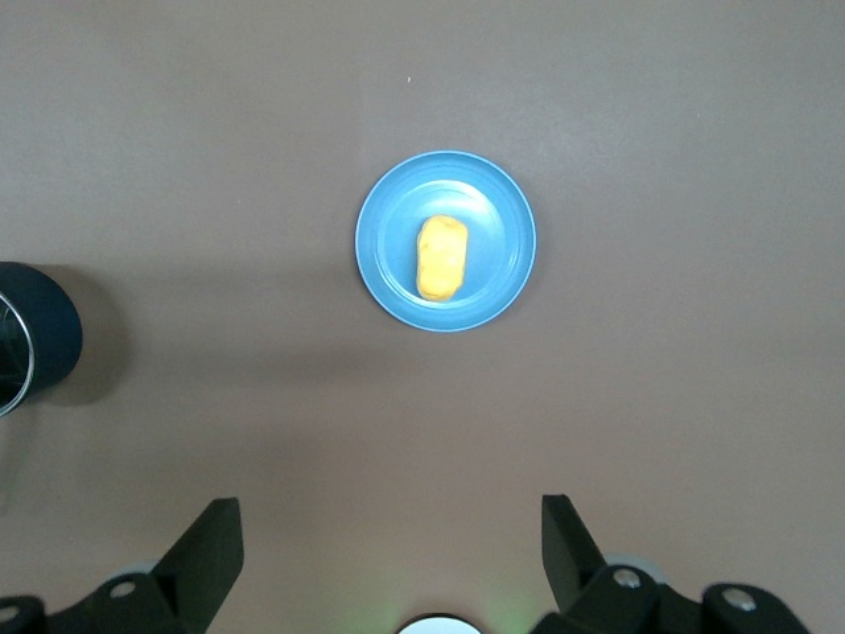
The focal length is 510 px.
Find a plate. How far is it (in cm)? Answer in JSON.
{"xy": [453, 184], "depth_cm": 56.1}
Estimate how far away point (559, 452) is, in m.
0.638
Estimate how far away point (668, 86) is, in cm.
53.9
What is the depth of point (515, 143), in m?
0.555
